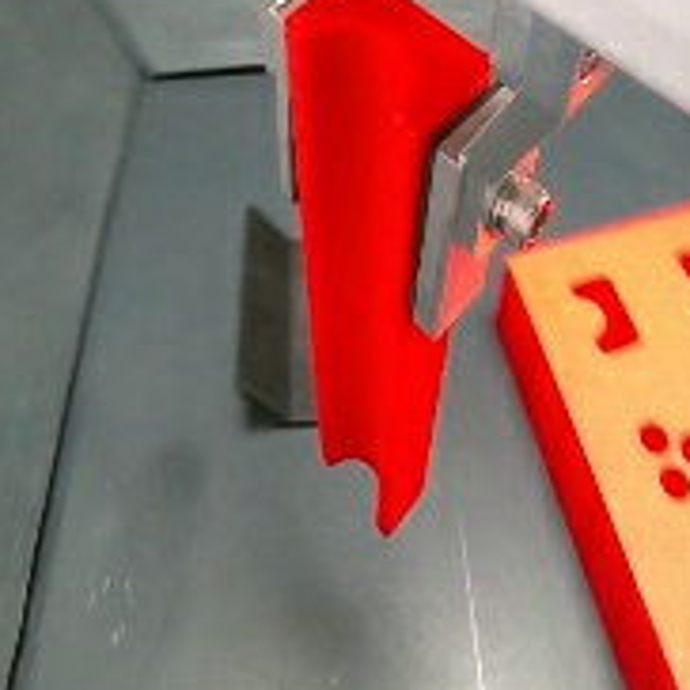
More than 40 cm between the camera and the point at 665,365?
nope
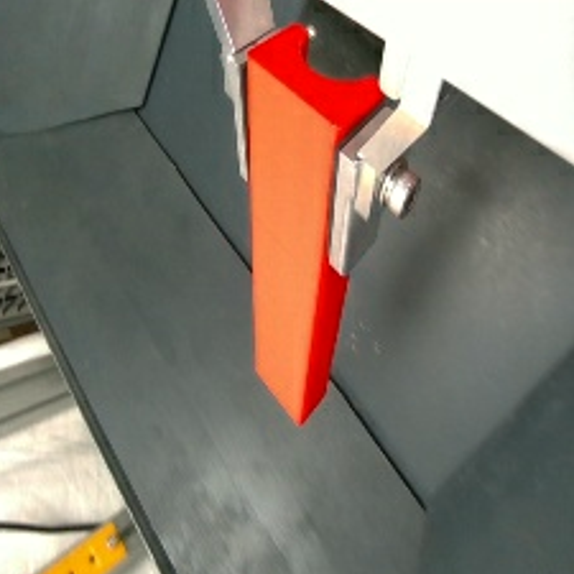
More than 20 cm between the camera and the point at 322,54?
yep
